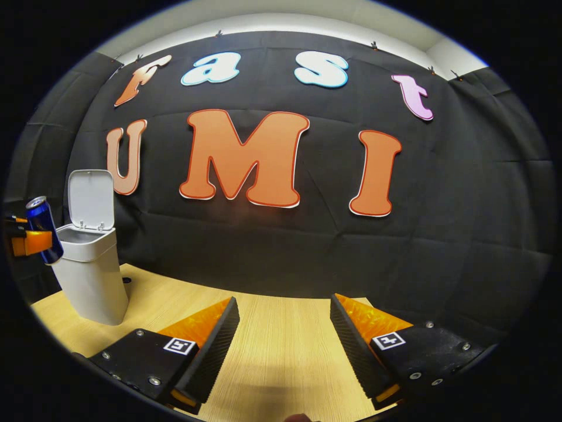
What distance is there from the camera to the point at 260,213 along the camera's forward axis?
1.751 feet

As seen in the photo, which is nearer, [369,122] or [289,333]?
[289,333]

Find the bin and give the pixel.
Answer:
(89, 275)

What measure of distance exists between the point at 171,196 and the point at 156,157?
165 millimetres

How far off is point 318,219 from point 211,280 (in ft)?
1.496

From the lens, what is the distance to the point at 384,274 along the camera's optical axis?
0.580 metres

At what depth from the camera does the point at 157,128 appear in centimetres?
48.1

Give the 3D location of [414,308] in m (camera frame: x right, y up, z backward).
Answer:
(0.636, -0.506, -0.596)

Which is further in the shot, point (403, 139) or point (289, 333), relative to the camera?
point (403, 139)

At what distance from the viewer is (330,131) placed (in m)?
0.482

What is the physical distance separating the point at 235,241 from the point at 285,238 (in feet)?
0.508

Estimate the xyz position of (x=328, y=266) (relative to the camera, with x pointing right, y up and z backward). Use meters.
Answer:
(0.157, -0.206, -0.579)

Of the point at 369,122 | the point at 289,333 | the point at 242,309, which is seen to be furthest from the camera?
the point at 242,309

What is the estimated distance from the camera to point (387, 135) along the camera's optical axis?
0.482m

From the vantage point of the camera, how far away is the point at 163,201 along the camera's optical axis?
53.0 cm

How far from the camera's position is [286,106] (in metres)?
0.472

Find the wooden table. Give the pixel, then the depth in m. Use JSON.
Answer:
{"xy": [276, 351], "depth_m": 0.346}

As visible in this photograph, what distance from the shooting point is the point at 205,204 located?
1.738 ft

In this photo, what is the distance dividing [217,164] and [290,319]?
577mm
